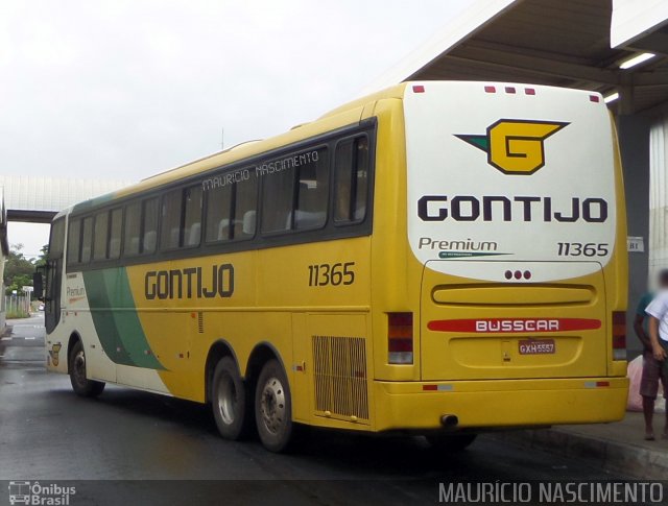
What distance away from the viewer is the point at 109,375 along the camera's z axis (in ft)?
50.4

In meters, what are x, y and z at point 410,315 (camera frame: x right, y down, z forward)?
(0.64, 0.52, 8.16)

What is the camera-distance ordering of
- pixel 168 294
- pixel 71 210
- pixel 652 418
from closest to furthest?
pixel 652 418 < pixel 168 294 < pixel 71 210

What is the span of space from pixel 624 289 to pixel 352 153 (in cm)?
278

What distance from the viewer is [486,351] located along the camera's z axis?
329 inches

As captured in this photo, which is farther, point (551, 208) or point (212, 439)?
point (212, 439)

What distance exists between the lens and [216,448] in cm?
1083

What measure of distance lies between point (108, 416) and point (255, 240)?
15.1ft

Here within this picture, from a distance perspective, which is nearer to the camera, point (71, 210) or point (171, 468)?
point (171, 468)

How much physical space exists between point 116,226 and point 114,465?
6.28 meters

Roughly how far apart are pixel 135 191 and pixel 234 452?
5.44m

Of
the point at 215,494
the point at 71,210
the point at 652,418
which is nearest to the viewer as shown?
the point at 215,494

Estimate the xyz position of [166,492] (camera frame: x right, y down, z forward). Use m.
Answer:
(-1.42, 2.03, 8.25)

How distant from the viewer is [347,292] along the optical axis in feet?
28.8

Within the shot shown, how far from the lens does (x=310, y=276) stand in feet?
30.9

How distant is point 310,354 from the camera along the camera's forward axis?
30.8 ft

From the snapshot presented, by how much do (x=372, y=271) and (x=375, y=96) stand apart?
172cm

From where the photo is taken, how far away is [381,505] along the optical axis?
7770mm

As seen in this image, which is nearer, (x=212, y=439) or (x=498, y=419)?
(x=498, y=419)

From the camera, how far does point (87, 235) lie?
54.3 ft

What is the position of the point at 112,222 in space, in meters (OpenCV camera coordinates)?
(-3.49, -0.48, 15.36)

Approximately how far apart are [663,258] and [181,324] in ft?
24.8

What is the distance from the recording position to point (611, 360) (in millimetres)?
8781
